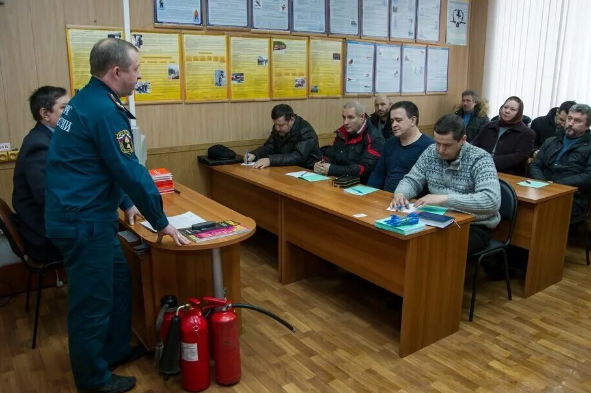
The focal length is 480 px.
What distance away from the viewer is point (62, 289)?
3460 millimetres

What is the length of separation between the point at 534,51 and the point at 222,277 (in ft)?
15.9

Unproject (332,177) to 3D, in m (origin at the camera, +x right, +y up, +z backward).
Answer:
(0.29, 0.14, -3.70)

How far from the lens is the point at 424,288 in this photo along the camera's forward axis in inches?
100

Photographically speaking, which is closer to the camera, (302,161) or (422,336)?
(422,336)

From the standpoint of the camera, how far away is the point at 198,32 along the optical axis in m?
4.06

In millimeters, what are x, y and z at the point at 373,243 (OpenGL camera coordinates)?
(440, -262, -2688)

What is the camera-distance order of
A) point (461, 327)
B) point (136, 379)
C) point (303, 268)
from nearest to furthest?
1. point (136, 379)
2. point (461, 327)
3. point (303, 268)

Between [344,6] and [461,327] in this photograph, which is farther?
[344,6]

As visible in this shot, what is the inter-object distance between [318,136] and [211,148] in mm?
1251

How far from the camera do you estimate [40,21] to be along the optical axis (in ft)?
11.2

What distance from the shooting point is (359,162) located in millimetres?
3873

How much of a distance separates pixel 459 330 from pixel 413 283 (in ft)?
2.05

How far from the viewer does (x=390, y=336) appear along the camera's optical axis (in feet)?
9.26

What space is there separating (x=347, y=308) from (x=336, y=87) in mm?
2627

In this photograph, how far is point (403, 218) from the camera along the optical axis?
2555mm

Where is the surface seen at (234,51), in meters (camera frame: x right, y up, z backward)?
(-0.54, 1.30, -4.27)

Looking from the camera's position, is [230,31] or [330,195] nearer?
[330,195]

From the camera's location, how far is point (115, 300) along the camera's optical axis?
7.85 feet

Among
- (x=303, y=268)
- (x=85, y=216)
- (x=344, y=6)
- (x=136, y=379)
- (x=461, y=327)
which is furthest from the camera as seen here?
(x=344, y=6)

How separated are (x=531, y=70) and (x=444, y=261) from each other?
400 cm

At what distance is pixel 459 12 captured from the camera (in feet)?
19.3

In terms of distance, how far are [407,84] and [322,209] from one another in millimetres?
3261
